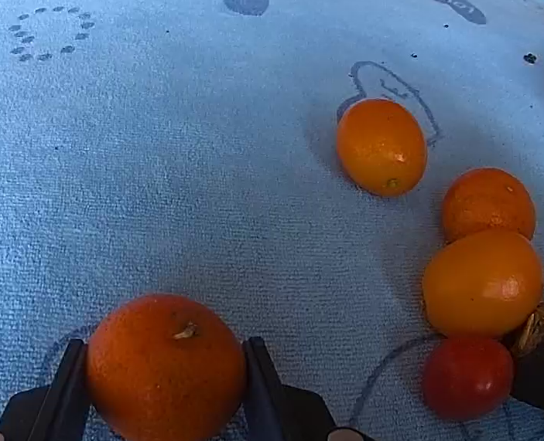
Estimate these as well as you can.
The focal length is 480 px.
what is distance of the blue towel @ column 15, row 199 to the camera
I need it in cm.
15.2 cm
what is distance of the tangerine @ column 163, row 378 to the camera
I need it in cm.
9.4 cm
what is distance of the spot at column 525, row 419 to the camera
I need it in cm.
13.9 cm
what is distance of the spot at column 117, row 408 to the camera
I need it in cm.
9.4 cm
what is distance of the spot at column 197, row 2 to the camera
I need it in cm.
28.3 cm
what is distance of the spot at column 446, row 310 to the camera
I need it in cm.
14.3 cm
